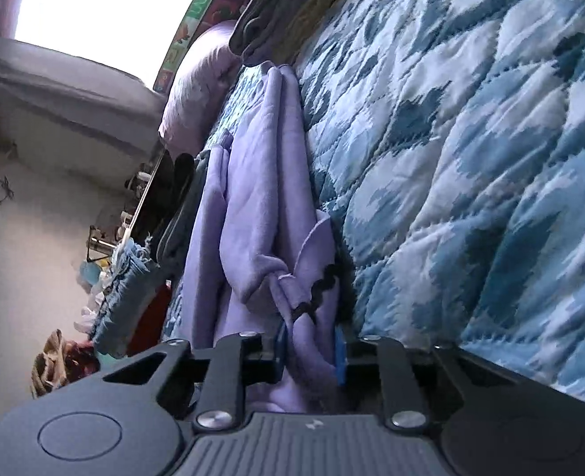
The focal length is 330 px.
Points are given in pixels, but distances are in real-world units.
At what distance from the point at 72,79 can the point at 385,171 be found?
2150mm

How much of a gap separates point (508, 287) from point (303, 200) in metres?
0.129

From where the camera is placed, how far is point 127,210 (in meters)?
2.094

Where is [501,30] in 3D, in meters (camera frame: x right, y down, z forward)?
(0.083, -0.085, 0.096)

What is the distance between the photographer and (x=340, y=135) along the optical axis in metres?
0.193

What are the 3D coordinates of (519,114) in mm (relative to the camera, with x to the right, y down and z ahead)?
(72, -41, 83)

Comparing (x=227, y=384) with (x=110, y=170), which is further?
(x=110, y=170)

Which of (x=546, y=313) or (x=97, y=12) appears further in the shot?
(x=97, y=12)

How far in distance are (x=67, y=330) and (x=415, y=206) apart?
190.4 cm

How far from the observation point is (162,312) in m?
0.643

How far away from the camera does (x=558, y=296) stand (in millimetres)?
61

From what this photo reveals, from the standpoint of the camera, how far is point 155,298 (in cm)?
64.8

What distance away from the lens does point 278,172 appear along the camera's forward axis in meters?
0.215

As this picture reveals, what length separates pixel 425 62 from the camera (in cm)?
13.4

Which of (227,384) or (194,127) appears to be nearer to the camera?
(227,384)

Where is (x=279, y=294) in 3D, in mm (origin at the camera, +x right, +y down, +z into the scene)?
(-5, 23, 136)

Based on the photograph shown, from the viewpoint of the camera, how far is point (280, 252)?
0.559ft

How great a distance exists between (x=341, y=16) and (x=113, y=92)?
185.4 cm

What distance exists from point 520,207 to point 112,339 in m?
0.740

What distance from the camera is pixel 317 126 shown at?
0.238m

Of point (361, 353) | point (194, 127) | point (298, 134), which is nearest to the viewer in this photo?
point (361, 353)

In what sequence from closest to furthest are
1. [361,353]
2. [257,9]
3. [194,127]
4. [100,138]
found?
[361,353], [257,9], [194,127], [100,138]

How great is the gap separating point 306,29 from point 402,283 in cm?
41.6
